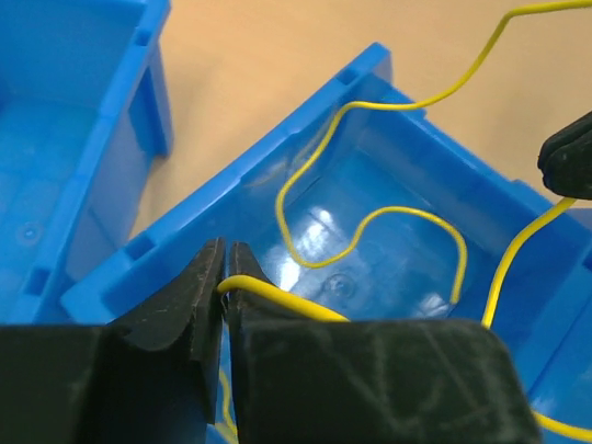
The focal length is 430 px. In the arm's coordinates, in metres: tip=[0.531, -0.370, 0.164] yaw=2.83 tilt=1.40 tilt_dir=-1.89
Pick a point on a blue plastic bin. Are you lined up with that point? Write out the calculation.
Blue plastic bin: pixel (30, 118)
Going straight down, the gripper lands at: (230, 332)
Offset right in the image ≈ -0.155 m
Offset up in the image ≈ 0.156 m
Image right, in the arm's axes = (cos(yaw), sin(yaw)) = (cos(2.83), sin(2.83)) = (-0.952, 0.307)
Image up, in the arm's axes = (-sin(yaw), cos(yaw)) = (-0.307, -0.952)
Move = offset right × image right + offset up × image up = -0.155 × (-0.952, 0.307) + 0.156 × (-0.307, -0.952) = (0.100, -0.196) m
New position = tip + move = (0.531, -0.370) + (0.100, -0.196) = (0.631, -0.566) m
Length of the move = √(0.100² + (-0.196)²) = 0.220 m
Lined up (within 0.02 m)? 0.220 ≥ 0.02, so no
